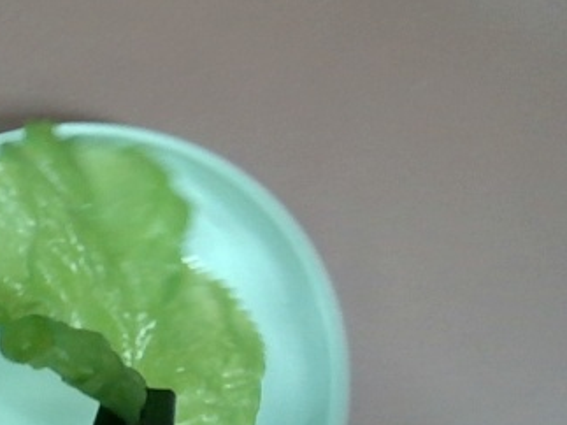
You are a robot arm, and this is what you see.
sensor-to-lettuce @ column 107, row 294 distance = 146 millimeters
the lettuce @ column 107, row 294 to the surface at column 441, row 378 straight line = 217 millimeters
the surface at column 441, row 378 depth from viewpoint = 324 millimeters
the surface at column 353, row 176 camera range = 290 millimeters
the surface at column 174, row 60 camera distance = 247 millimeters
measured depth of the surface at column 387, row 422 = 311 millimeters
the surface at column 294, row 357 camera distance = 263 millimeters
